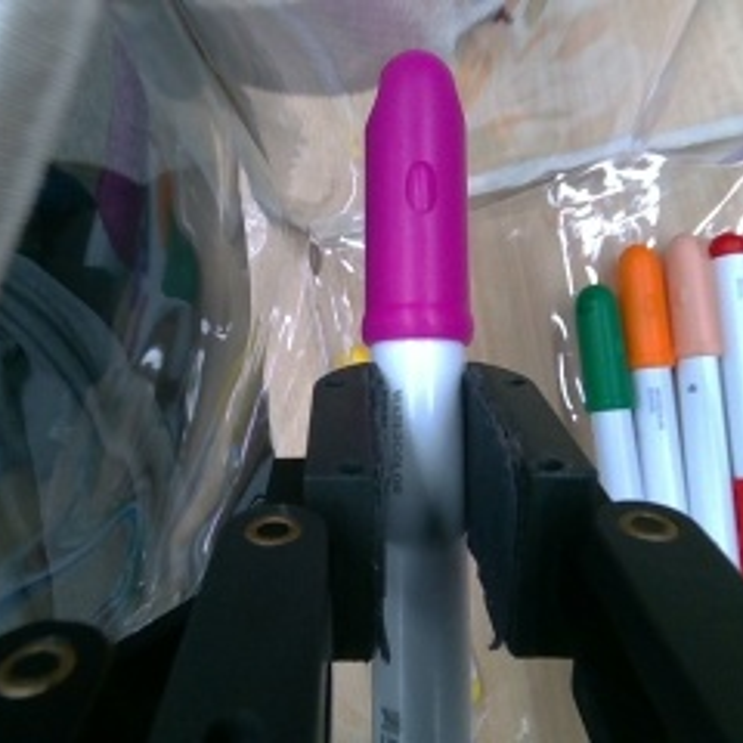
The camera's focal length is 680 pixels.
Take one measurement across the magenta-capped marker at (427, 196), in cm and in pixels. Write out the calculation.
True span ~ 1.8 cm
Endpoints: (366, 196), (465, 196)
Apparent span = 465 - 366 = 99 px
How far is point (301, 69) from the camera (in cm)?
11.3
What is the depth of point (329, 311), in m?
0.271
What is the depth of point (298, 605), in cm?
6.2
